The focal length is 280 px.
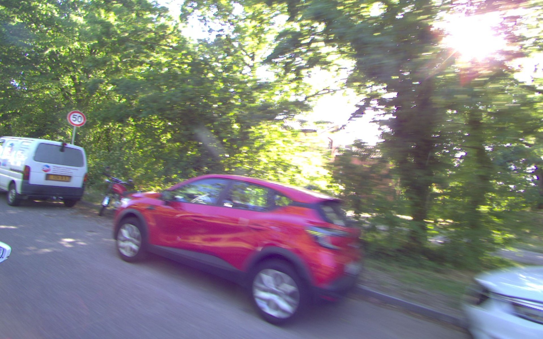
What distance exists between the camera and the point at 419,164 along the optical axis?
7140 millimetres

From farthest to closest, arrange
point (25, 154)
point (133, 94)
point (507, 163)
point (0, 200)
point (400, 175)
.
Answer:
point (507, 163), point (133, 94), point (0, 200), point (25, 154), point (400, 175)

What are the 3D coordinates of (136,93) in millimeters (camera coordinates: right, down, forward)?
(-4110, -2429, 8390)

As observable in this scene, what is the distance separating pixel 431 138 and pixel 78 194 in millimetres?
9683

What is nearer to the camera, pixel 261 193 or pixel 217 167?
pixel 261 193

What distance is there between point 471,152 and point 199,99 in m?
8.59

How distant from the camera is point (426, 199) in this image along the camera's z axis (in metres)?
7.09

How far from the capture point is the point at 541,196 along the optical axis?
58.0 feet

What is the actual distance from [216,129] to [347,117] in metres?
3.76

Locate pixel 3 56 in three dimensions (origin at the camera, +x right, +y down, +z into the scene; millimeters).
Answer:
(-13310, -5717, 13787)

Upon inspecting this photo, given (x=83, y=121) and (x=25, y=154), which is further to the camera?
(x=83, y=121)

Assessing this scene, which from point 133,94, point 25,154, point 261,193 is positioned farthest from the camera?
point 133,94

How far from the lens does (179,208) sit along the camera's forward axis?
4.05m

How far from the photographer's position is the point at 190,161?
8.47 meters

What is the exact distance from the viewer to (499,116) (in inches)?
144

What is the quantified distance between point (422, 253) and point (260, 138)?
16.0 feet

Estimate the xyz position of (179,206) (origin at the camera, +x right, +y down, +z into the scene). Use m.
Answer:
(-1.37, 0.41, 4.07)

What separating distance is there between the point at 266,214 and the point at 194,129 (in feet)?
18.1

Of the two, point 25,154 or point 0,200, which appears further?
point 0,200

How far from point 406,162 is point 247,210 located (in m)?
5.18

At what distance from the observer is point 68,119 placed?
10.8 metres

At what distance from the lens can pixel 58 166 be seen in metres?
7.51

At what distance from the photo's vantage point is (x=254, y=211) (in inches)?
137
